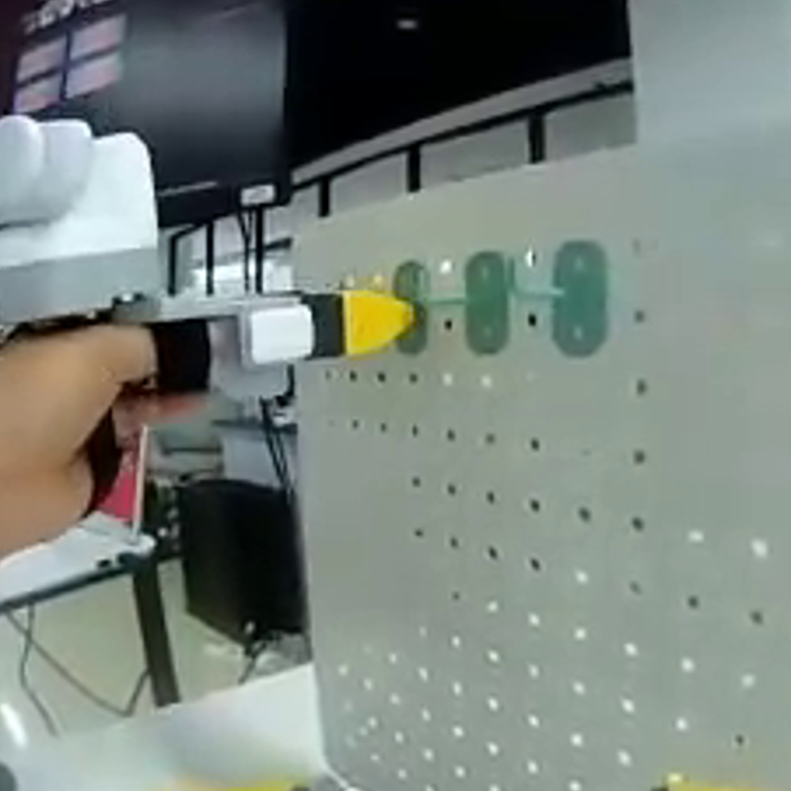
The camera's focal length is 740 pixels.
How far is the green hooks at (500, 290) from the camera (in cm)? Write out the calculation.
Actual size ≈ 4.2 cm
Edges: (500, 253), (500, 351)
Size in pixels = 351 - 253 = 98 px
Depth = focal length · actual size / size in pixels = 740 · 4.2 / 98 = 31.7 cm
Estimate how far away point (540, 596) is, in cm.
31.3
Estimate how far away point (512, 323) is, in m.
0.308
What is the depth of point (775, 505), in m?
0.232
